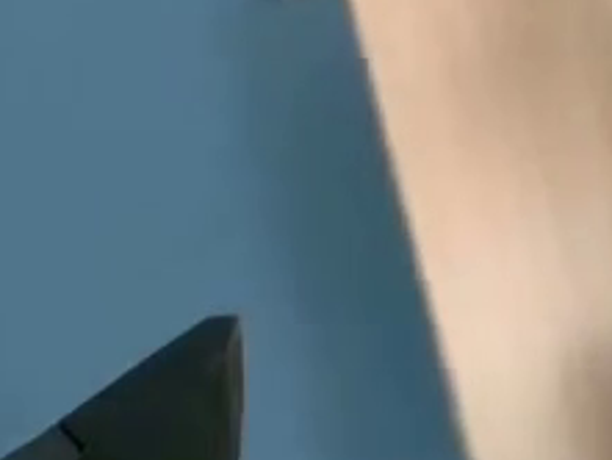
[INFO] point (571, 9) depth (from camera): 39 cm
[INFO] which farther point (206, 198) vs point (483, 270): point (206, 198)
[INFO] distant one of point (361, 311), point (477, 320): point (361, 311)
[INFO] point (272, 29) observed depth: 53 cm
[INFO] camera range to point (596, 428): 35 cm
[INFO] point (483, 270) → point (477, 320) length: 2 cm
